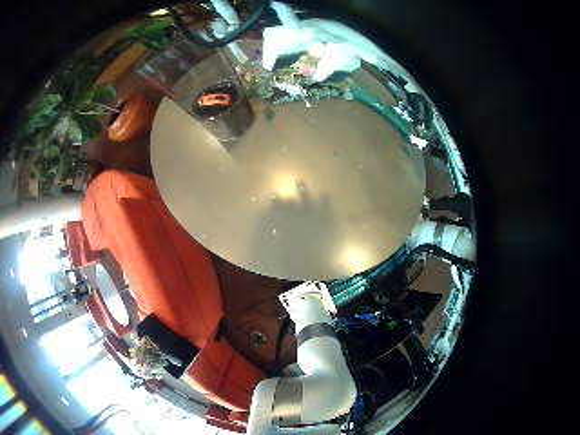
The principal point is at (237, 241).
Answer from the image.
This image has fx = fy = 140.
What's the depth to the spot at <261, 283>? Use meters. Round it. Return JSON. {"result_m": 1.05}
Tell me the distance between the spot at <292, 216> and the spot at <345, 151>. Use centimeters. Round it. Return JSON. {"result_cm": 20}
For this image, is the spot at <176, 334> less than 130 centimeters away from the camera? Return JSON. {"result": true}
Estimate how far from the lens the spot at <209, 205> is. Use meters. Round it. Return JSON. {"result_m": 0.33}
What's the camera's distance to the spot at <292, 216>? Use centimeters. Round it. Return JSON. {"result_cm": 27}
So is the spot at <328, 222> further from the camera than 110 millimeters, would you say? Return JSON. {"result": true}
